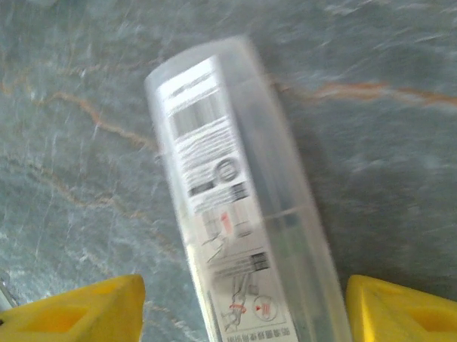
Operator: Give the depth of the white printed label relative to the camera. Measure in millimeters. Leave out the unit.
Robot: 94
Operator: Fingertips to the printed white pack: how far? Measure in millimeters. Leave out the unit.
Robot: 7
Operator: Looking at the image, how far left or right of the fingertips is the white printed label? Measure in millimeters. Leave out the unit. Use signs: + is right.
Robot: 4
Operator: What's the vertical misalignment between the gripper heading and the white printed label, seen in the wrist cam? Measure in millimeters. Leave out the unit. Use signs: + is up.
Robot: -13
